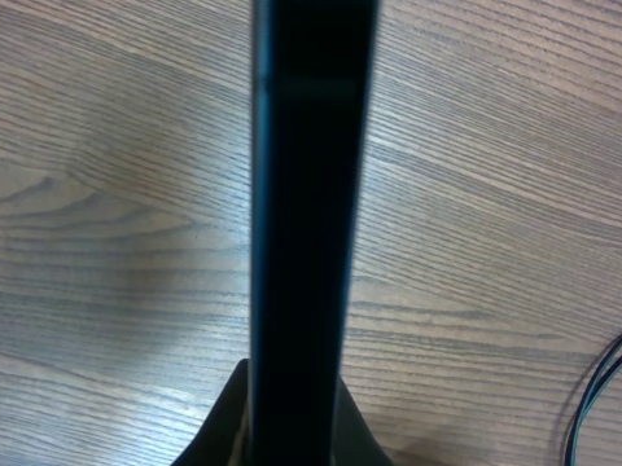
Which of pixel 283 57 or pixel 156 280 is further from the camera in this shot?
pixel 156 280

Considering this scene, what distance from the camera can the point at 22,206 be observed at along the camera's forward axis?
249 mm

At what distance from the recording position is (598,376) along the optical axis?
379 millimetres

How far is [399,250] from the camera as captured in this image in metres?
0.317

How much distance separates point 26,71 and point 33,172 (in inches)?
2.40

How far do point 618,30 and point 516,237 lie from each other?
16.9 centimetres

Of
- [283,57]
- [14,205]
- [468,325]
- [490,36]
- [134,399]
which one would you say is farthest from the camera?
[468,325]

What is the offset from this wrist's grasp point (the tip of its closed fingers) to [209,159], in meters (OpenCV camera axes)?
(-0.057, -0.082, 0.179)

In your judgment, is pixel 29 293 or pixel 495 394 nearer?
pixel 29 293

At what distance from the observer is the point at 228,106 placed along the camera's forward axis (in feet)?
0.891

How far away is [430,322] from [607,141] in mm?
196

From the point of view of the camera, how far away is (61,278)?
261mm

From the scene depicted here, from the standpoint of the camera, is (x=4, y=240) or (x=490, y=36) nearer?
(x=4, y=240)

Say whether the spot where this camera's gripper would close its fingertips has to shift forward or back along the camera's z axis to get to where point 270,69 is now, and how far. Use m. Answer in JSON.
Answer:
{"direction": "back", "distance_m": 0.054}

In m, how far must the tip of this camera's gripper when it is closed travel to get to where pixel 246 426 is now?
0.025

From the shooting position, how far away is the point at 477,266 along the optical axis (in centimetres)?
33.5

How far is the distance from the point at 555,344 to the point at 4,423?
0.421 meters

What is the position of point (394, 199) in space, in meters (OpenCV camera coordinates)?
(0.059, -0.024, 0.310)

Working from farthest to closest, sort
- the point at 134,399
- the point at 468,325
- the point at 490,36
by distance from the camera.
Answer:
the point at 468,325
the point at 490,36
the point at 134,399

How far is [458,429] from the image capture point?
0.355 metres

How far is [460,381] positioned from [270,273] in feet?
1.124

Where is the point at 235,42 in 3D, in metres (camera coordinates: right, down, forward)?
(-0.049, -0.123, 0.267)

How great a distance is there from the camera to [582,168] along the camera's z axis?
345mm

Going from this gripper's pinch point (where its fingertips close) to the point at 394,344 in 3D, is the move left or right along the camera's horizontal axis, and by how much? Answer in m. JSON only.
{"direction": "right", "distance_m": 0.073}

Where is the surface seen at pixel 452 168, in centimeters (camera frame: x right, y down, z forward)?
(10.2, -4.7, 31.8)

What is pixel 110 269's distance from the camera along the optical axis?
0.880 feet

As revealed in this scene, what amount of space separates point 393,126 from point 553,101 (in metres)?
0.128
